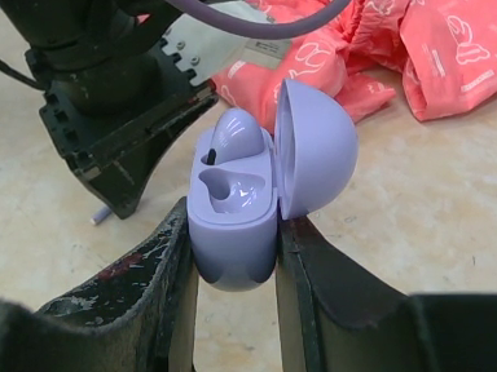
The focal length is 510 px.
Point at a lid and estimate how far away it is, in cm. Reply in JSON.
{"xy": [315, 133], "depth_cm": 10.9}
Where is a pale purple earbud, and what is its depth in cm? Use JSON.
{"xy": [237, 140], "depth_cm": 12.7}
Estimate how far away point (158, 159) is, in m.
0.343
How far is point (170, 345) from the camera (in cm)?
8.6
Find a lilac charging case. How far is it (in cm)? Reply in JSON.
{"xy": [237, 198], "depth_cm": 11.6}
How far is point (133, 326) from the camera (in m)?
0.064
